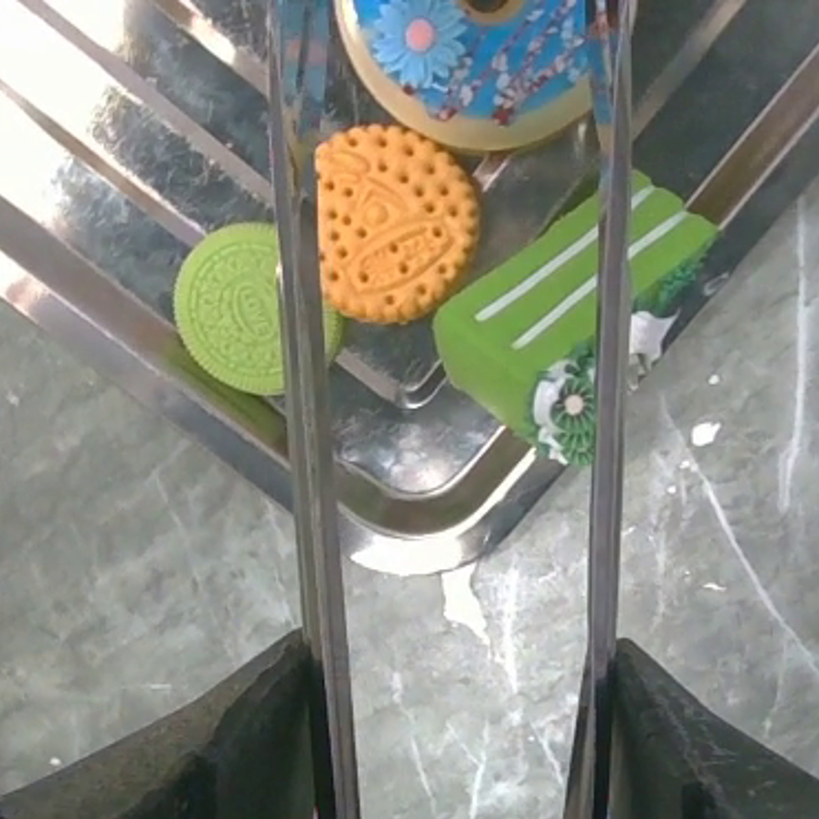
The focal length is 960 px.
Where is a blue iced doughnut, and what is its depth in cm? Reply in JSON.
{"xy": [464, 56], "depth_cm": 20.8}
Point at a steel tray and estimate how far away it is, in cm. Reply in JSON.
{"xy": [80, 133], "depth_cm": 24.9}
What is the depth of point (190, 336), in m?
0.255
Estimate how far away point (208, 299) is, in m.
0.252
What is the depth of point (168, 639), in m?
0.297
